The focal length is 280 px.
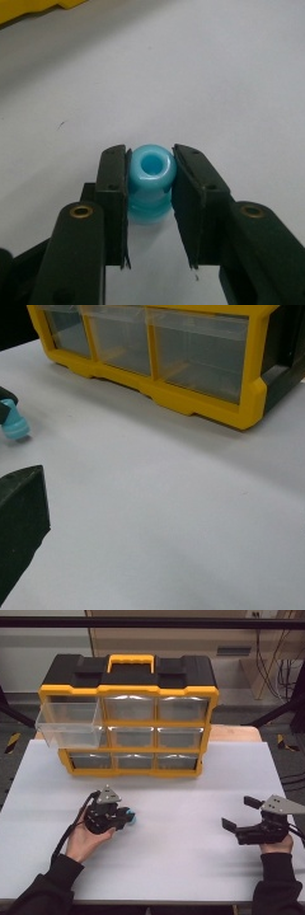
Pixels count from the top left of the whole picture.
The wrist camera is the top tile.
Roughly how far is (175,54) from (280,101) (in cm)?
7.6

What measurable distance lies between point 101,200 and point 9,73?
131 mm

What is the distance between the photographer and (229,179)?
15.4 cm

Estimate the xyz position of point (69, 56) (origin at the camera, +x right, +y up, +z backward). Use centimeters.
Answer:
(-5.6, 6.4, -17.8)

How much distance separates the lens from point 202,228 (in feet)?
0.25

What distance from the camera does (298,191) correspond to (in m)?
0.16

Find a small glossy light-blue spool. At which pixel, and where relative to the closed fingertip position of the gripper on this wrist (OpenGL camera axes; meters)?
(151, 184), offset (0.003, -0.003, 0.025)

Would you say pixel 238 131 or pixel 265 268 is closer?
pixel 265 268

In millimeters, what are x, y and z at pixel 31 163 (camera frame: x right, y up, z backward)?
(-63, -6, -136)

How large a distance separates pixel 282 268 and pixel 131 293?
8.0cm

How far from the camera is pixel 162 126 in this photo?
6.45 inches

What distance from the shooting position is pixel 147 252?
0.13m

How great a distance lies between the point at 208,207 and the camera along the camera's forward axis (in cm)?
7.5

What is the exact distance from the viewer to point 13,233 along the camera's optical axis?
0.387 feet

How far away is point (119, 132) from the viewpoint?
15.6cm

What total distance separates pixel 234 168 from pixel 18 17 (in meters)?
0.18

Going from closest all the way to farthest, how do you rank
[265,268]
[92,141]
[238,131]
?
1. [265,268]
2. [92,141]
3. [238,131]

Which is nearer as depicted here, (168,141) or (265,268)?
(265,268)
